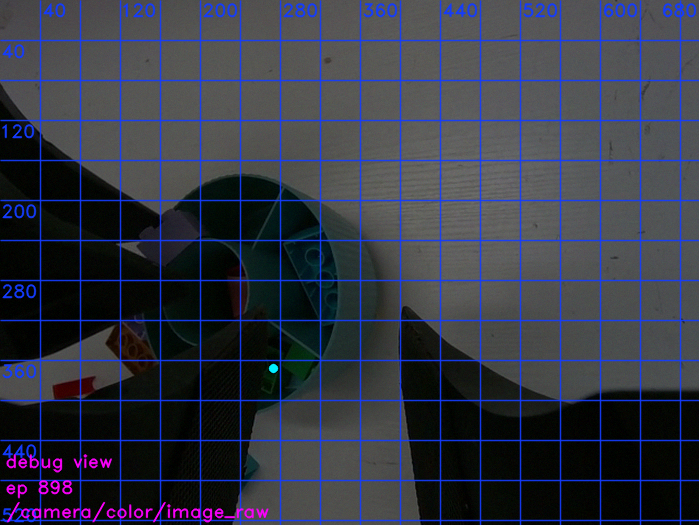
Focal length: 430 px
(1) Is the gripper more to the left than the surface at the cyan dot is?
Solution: No
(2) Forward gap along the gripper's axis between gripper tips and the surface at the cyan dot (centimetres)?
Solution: About 5.7 centimetres
